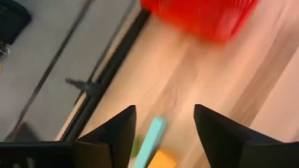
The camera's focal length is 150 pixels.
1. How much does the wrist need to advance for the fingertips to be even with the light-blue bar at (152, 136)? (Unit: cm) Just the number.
7.5
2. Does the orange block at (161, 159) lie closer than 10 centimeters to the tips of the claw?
No
